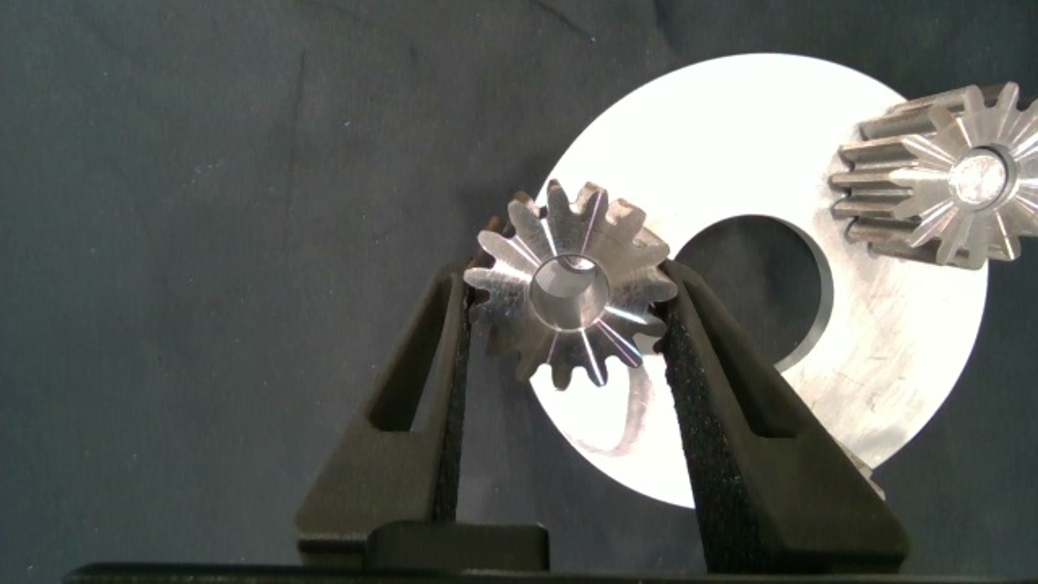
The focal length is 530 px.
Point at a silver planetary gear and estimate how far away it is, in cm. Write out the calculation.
Pixel: (574, 281)
Edges: (489, 328), (659, 240)
Apparent span = √((659 − 489)² + (328 − 240)²) = 191 px
Real span ≈ 4.0 cm
Depth = focal length × real span ÷ apparent span = 530 × 4.0 ÷ 191 = 11.1 cm
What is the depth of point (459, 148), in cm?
15.5
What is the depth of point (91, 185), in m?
0.16
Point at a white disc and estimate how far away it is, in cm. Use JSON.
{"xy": [711, 146], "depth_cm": 14.5}
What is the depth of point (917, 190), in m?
0.12
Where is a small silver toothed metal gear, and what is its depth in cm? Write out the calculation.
Pixel: (938, 180)
Edges: (934, 96), (934, 261)
Apparent span = 261 − 96 = 165 px
Real span ≈ 3.9 cm
Depth = focal length × real span ÷ apparent span = 530 × 3.9 ÷ 165 = 12.5 cm
